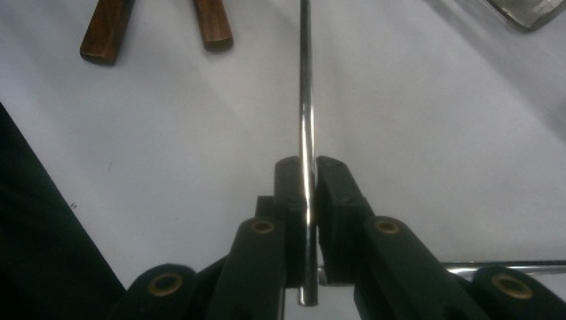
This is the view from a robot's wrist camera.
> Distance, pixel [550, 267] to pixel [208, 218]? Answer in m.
0.162 m.
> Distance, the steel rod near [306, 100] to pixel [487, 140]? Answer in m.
0.097 m.
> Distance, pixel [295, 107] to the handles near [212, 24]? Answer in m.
0.062 m.
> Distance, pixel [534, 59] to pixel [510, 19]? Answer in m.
0.025 m.
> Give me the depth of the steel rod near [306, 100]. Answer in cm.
15.2 cm.
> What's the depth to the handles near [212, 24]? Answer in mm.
153 mm.
